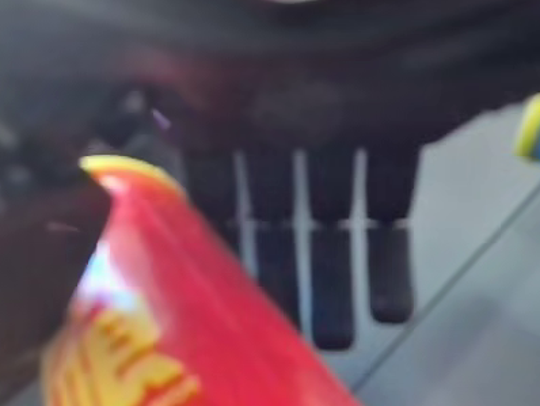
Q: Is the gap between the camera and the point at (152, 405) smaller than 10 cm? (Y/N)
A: Y
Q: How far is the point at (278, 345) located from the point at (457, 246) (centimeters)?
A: 23.2 cm
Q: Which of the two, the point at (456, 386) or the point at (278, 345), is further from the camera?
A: Probably the point at (456, 386).
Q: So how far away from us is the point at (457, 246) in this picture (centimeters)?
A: Somewhere near 26.8 cm.
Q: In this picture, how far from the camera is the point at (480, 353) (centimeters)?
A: Maybe 22.9 cm.
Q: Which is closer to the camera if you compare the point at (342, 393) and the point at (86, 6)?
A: That would be the point at (86, 6).
